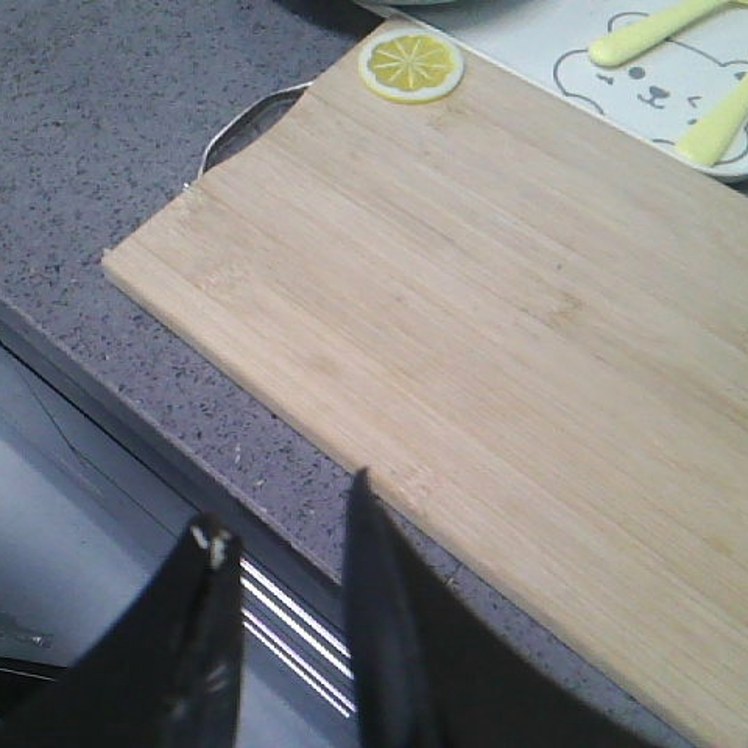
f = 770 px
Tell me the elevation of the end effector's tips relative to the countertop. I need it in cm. 20.1 centimeters.
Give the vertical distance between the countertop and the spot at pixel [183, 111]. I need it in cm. 0.0 centimeters.
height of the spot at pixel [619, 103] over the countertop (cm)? 0.0 centimeters.
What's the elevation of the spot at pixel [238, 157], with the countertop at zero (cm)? 1.5 centimeters.
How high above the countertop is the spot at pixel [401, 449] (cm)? 1.5 centimeters.
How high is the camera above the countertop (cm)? 31.8 centimeters.
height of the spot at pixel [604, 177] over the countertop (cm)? 1.6 centimeters.
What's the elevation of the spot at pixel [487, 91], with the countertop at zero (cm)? 1.6 centimeters.
